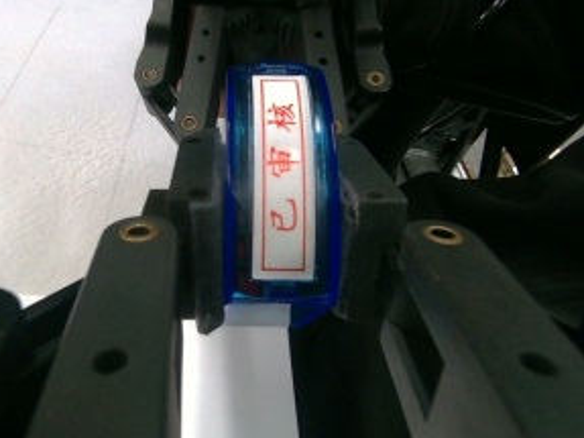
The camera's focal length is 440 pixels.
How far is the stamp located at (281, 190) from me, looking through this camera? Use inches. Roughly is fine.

4

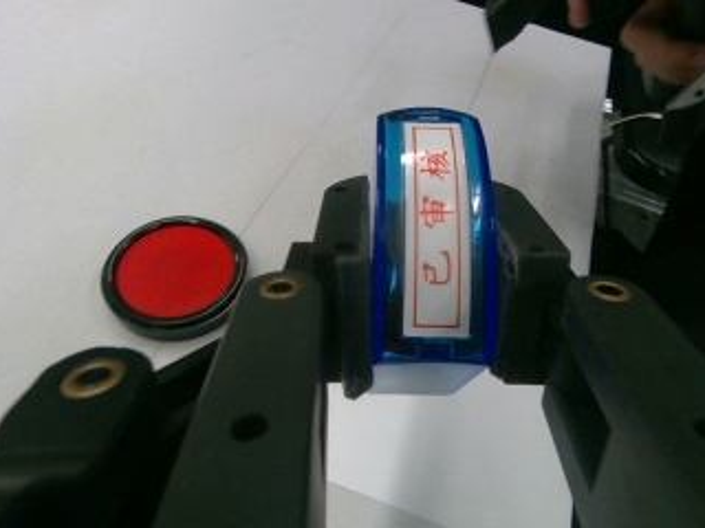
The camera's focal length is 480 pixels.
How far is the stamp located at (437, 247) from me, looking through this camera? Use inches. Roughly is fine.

4

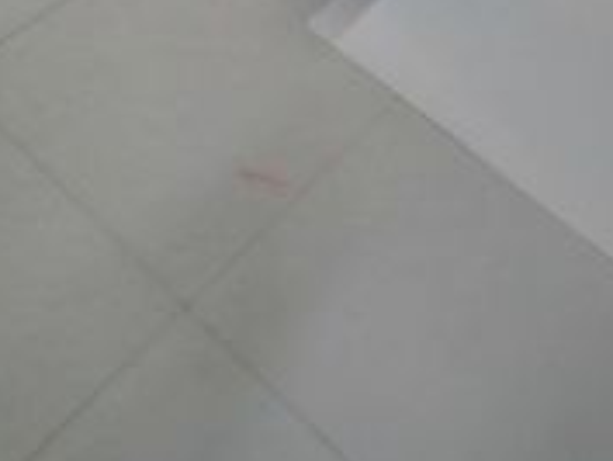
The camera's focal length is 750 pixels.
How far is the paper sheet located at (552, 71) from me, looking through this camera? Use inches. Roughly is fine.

9

